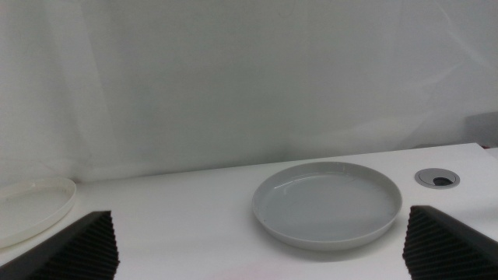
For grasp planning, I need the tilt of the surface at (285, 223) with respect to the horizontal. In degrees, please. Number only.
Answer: 1
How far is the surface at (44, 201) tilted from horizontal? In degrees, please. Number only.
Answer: 2
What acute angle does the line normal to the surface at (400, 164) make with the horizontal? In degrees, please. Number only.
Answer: 90
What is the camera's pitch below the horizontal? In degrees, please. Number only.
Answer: 22
